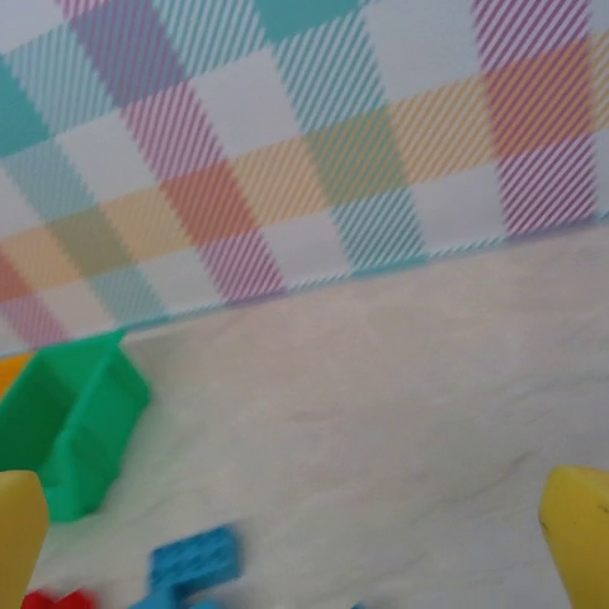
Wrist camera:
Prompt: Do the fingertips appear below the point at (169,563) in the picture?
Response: no

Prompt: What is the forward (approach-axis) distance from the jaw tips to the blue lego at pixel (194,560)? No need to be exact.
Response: 6 inches

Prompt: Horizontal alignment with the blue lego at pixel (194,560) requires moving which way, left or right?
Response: left

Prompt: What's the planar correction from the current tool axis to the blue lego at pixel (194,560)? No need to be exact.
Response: left 2 inches, then down 9 inches

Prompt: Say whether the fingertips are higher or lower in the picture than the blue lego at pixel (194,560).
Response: higher

